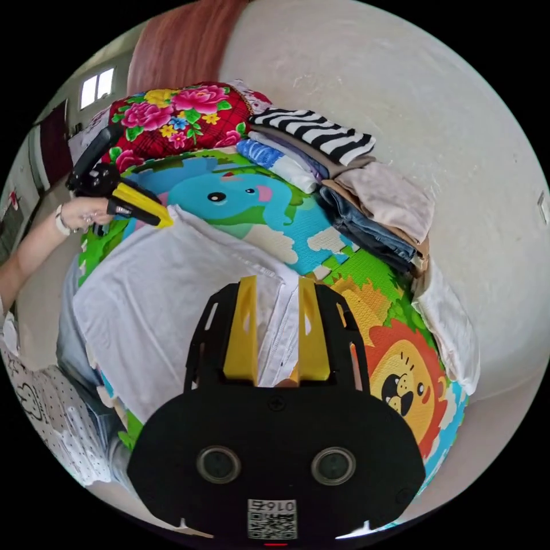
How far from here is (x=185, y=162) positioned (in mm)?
567

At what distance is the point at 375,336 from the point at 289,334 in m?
0.24

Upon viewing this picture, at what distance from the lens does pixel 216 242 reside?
353 mm

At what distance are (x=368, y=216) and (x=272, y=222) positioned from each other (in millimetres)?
310

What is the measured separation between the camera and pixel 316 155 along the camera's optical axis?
50.9 cm

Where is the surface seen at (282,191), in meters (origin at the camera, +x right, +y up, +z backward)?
(0.024, 0.367, -0.598)

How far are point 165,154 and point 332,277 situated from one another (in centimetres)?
95.7

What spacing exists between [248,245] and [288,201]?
0.31 m

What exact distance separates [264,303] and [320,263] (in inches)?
8.71

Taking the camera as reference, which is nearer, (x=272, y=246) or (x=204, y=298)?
(x=204, y=298)

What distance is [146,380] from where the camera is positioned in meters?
0.19

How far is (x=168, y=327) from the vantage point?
0.793 ft

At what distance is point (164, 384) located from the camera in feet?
0.65

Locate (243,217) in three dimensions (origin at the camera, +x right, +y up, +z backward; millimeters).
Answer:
(-102, 191, -460)

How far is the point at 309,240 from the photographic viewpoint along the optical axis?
47.7 centimetres

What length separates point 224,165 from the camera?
24.42 inches

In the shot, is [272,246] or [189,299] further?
[272,246]

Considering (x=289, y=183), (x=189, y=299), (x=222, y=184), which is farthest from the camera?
(x=289, y=183)

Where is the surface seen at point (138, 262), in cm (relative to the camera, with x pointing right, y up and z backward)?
(-30.6, 4.1, -27.7)

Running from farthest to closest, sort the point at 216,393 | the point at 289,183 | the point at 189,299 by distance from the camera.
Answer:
the point at 289,183, the point at 189,299, the point at 216,393

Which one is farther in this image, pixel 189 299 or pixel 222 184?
pixel 222 184

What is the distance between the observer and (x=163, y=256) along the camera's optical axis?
300 mm

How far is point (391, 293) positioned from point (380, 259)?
0.14 metres
